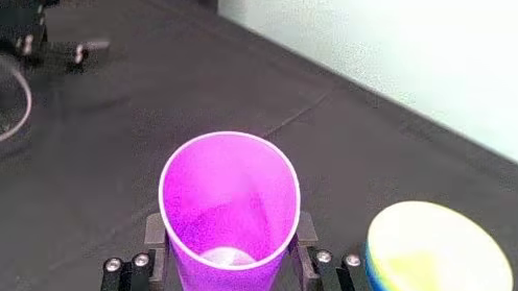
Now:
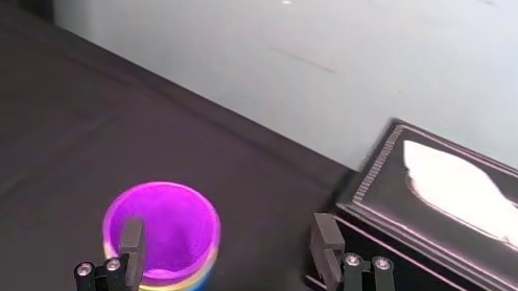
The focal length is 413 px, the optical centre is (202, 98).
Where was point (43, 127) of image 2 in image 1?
[236, 120]
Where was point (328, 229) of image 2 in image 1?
on the gripper
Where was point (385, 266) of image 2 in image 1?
on the gripper
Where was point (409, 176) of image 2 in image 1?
out of view
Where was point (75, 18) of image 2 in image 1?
[229, 16]
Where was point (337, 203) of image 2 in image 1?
out of view
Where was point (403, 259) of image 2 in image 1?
out of view
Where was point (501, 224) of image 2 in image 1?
out of view
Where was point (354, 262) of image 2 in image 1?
on the gripper
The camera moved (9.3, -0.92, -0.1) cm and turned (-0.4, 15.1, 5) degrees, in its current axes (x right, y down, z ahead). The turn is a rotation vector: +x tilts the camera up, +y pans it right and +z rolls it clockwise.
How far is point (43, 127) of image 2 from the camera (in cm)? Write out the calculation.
In image 1: (236, 120)
Lens distortion: small
Without the rotation = (236, 120) rotated by (0.4, -15.1, -5) degrees = (128, 119)
Shift in x = 128 - 43 = 85 px
Pixels from centre = 128 - 202 = -74 px
Depth = (focal length * move right - pixels from centre * move ahead) / shift = (413 * 9.3 - (-74) * (-0.1)) / 85 = (3840.9 - 7.4) / 85 = 3833.5 / 85 = 45.1 cm
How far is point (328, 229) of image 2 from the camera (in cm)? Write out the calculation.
In image 1: it moves with the camera, so can't triangulate
Estimated depth ~ 16.6 cm
